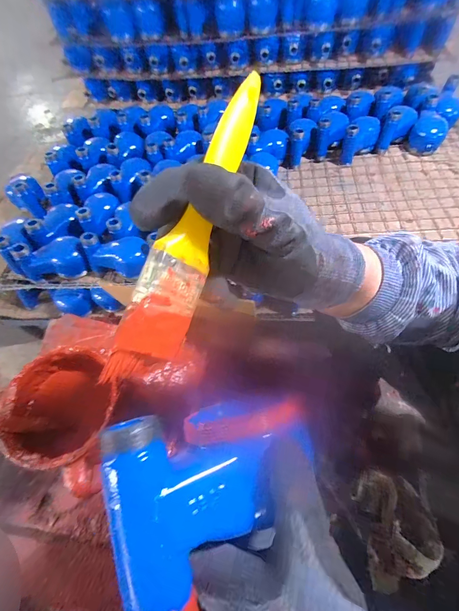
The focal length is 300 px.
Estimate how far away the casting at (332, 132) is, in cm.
85.4
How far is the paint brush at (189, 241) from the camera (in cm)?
16.1
